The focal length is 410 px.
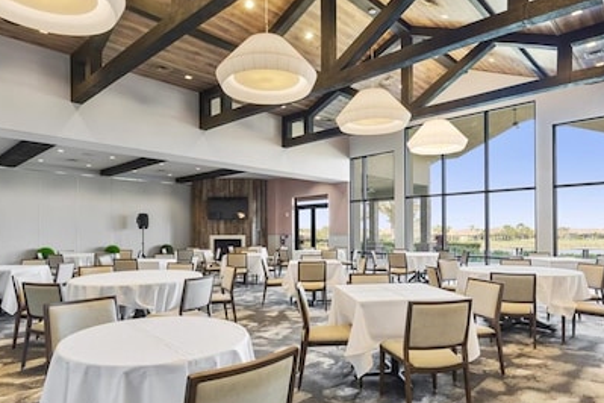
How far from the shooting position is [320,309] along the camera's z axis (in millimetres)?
6856

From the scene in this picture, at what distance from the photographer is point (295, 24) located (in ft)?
24.8

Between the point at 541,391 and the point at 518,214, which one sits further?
the point at 518,214

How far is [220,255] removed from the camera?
1607 centimetres

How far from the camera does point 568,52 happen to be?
652 centimetres

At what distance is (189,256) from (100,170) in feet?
20.5

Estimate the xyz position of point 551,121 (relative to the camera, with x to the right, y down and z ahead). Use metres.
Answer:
(5.85, -1.84, 9.47)

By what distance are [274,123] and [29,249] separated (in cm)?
882

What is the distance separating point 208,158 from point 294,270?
3.93 m

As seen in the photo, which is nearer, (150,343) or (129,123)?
(150,343)

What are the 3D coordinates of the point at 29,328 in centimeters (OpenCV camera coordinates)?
(-265, 124, 409)

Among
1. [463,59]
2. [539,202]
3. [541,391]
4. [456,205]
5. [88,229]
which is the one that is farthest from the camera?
[88,229]

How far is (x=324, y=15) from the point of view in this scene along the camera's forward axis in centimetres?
619

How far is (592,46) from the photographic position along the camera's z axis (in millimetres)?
7093

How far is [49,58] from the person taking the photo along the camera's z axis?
7.08 m

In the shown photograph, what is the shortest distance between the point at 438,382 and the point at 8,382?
3.85 metres

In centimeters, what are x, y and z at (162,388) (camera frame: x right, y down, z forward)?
(-61, 83, 182)

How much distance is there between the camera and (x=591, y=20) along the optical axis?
6.14m

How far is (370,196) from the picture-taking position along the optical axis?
44.4ft

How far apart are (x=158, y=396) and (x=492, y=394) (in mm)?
2771

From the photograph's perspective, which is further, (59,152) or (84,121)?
(59,152)

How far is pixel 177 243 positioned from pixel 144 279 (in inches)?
490

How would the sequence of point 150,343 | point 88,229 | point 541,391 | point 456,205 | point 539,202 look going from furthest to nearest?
point 88,229 > point 456,205 > point 539,202 > point 541,391 > point 150,343
